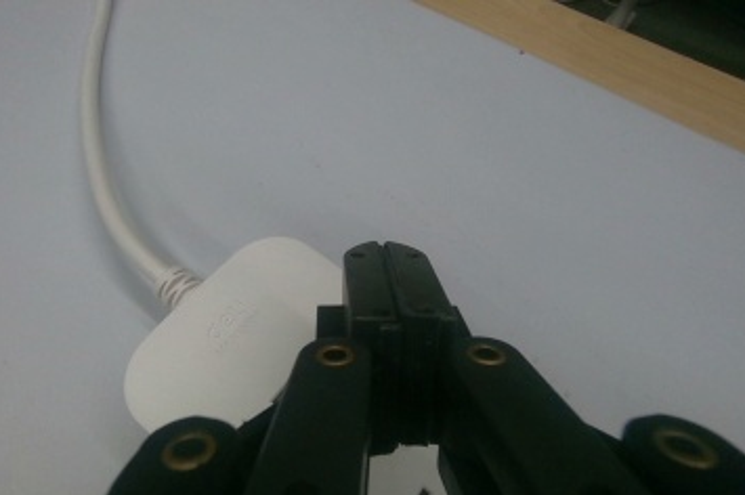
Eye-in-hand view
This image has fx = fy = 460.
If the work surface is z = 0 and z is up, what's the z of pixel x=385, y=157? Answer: Its height is 0.0 cm.
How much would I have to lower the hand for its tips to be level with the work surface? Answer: The tips are 5.4 cm up.
